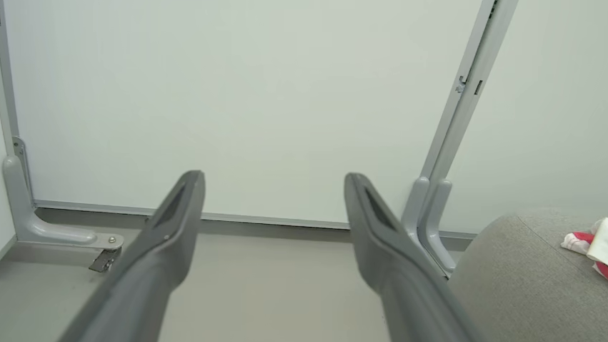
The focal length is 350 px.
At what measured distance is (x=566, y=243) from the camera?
21.43 inches

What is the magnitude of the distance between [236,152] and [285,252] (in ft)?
0.99

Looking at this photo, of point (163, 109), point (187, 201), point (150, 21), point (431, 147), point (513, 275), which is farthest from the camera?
point (431, 147)

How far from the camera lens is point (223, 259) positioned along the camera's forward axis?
0.85 meters

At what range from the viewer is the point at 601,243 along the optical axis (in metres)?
0.49

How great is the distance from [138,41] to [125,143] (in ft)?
0.75

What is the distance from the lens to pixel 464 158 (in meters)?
0.94

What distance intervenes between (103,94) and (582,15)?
41.91 inches

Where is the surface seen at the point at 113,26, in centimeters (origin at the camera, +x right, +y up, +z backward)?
(-36.9, 28.2, -63.7)

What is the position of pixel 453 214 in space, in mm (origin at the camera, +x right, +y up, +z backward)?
(410, -118, -1015)

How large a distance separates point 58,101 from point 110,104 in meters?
0.11

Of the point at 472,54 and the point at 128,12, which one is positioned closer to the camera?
the point at 128,12

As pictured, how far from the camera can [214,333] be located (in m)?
0.67

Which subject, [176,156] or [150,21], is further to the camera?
[176,156]

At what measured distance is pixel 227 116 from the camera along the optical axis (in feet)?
2.51

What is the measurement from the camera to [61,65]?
2.121 ft

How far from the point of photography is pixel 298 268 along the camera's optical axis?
0.88 metres

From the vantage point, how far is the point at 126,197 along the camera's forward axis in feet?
2.65

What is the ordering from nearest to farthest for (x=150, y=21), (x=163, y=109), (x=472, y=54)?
(x=150, y=21), (x=163, y=109), (x=472, y=54)

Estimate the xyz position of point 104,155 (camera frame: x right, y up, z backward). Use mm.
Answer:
(-450, 35, -750)

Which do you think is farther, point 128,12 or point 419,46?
point 419,46

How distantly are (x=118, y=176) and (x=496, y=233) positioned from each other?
2.565 feet

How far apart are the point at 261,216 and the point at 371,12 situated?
534mm
